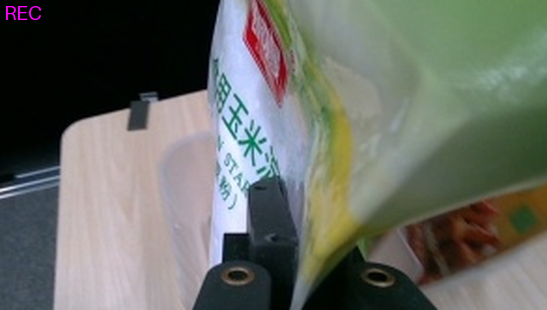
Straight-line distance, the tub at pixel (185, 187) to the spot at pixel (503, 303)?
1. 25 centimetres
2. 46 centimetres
1.
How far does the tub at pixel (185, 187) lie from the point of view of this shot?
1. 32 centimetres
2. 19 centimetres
1.
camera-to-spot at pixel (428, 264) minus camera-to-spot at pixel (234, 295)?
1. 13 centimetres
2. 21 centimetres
2.
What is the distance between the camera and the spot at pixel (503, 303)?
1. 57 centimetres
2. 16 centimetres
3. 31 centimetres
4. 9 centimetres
3.
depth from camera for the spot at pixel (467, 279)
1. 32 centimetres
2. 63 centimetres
1.
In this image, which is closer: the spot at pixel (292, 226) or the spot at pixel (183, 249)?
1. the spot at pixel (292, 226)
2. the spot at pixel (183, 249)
1.
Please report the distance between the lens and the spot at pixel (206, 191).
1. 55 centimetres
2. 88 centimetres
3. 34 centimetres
3.
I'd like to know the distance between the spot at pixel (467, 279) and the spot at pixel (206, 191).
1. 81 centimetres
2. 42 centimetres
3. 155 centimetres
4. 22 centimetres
4.
